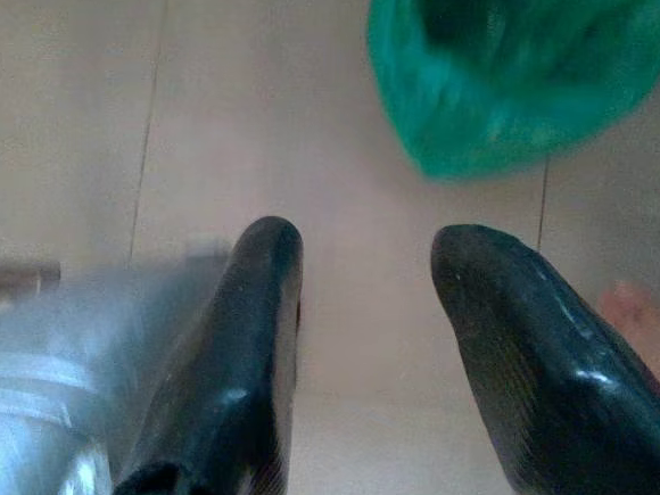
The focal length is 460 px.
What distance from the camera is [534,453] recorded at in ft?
0.210

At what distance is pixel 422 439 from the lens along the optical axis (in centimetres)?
60.4

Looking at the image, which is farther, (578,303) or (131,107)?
(131,107)

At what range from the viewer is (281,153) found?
25.14 inches

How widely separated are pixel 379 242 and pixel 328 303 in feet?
0.352

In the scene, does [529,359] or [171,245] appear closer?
[529,359]

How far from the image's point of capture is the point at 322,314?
622 millimetres

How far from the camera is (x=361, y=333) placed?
0.615 metres

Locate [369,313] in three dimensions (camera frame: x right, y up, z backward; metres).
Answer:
(0.052, -0.088, -0.617)

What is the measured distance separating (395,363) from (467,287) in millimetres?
552

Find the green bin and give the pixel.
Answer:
(517, 60)

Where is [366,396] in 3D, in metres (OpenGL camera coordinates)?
(0.049, -0.197, -0.610)

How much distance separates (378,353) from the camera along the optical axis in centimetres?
61.2

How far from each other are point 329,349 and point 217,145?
325mm

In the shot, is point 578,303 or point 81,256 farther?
point 81,256

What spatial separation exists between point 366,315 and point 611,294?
316 mm

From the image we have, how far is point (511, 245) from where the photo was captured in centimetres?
7.7

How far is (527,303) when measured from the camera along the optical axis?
0.211ft
